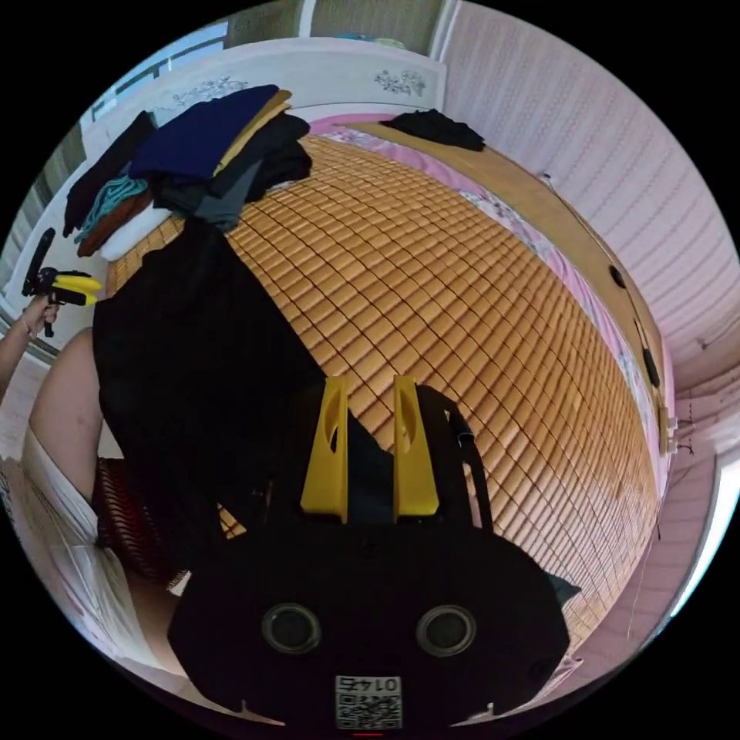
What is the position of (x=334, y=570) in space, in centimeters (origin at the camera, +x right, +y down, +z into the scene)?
(-0.9, 4.5, 3.9)

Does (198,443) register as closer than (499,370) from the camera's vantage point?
Yes

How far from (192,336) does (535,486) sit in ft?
1.518

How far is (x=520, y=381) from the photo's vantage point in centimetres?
24.1

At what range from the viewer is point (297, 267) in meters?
0.253

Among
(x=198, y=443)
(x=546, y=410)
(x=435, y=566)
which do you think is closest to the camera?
(x=435, y=566)

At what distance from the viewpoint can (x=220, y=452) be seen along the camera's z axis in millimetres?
186

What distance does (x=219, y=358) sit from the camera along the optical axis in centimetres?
21.0

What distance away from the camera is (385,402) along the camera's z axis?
21.4 centimetres

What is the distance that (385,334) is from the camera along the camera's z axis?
23.5 cm

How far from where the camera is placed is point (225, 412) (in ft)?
0.646

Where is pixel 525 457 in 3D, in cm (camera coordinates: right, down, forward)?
(18.4, 9.4, 21.3)

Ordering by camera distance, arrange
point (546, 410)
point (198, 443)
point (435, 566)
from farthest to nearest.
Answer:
1. point (546, 410)
2. point (198, 443)
3. point (435, 566)

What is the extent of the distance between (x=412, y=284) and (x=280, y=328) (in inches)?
6.74

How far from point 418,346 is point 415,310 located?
1.90 inches

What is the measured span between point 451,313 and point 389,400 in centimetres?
13.8

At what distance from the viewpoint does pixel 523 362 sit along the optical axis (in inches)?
9.84

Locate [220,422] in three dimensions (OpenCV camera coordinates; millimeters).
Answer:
(-160, 46, 194)

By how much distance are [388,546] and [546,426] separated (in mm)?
292

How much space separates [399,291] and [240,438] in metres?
0.246

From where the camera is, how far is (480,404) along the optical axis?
8.88 inches

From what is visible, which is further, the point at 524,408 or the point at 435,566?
the point at 524,408
